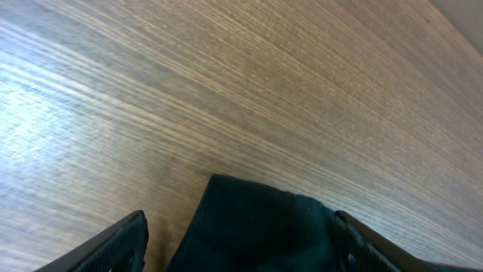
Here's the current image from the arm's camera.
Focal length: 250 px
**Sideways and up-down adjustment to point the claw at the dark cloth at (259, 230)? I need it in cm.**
Right: 1.1 cm, then down: 4.4 cm

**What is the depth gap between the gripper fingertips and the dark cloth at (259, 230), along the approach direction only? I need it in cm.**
3.8 cm

